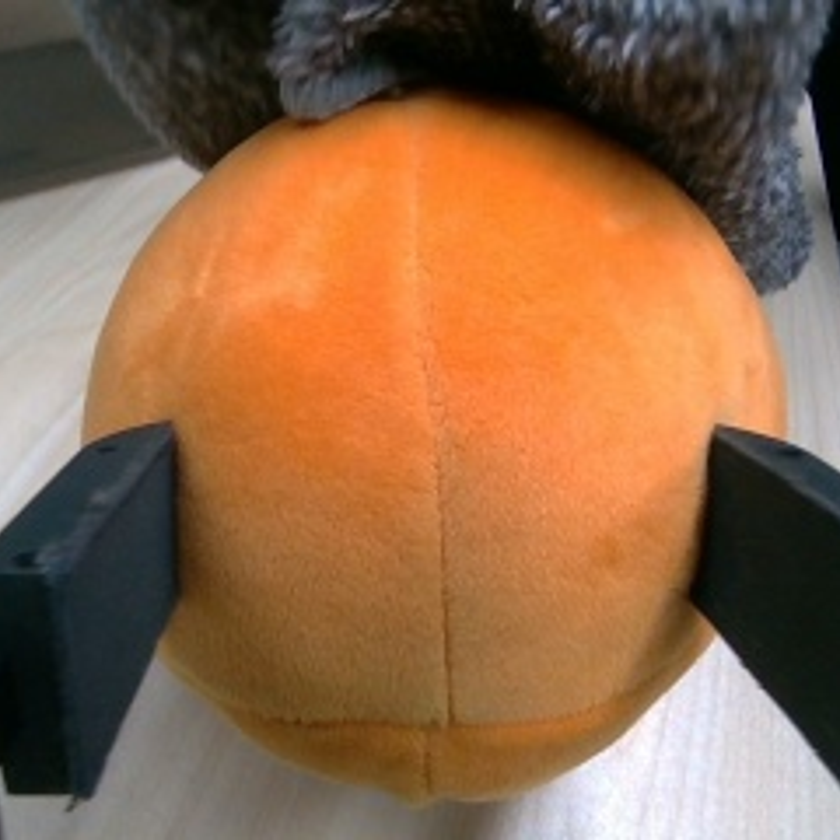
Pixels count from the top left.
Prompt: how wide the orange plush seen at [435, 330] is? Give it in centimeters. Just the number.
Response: 8

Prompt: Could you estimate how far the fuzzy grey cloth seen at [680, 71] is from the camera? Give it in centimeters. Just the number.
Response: 9

